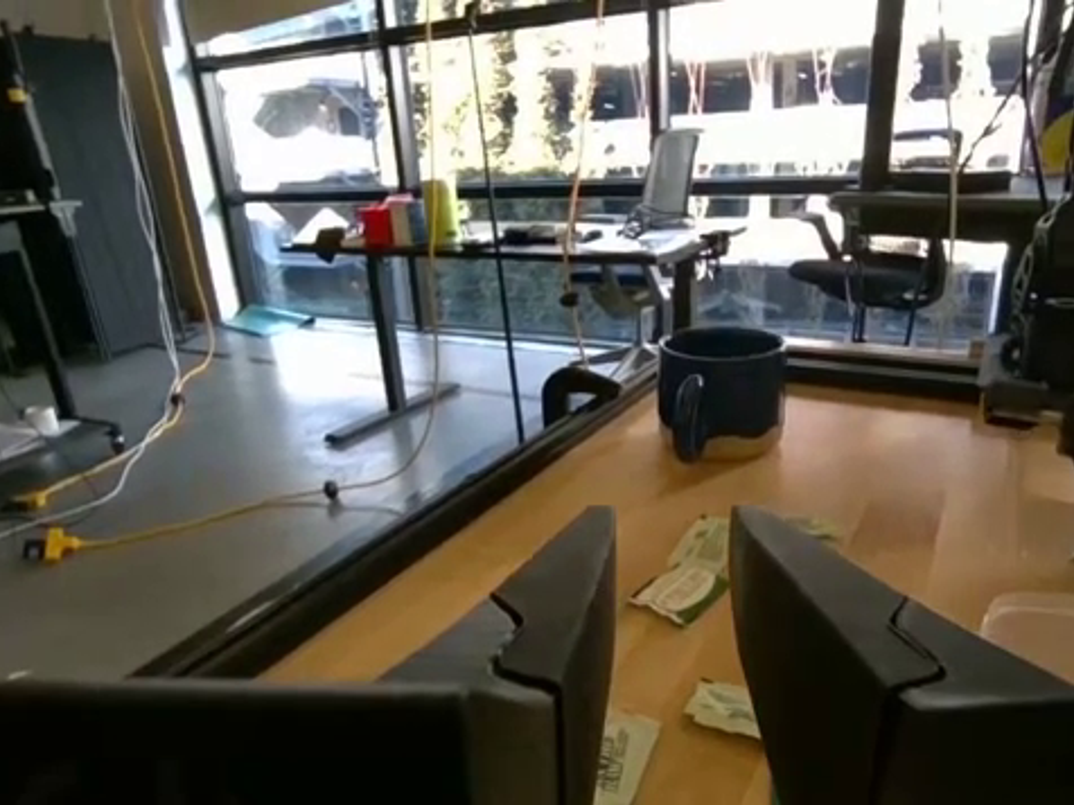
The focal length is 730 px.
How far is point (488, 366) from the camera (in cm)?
382.5
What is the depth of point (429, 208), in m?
2.42
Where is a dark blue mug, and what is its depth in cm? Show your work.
Position in the image: (725, 361)
Opposite edges: (659, 394), (784, 394)
Apparent span = 784 − 659 = 125 px
Actual span ≈ 10.0 cm
Distance from the camera = focal length × actual span / apparent span = 730 × 10.0 / 125 = 58.4 cm
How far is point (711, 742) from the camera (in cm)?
31.5
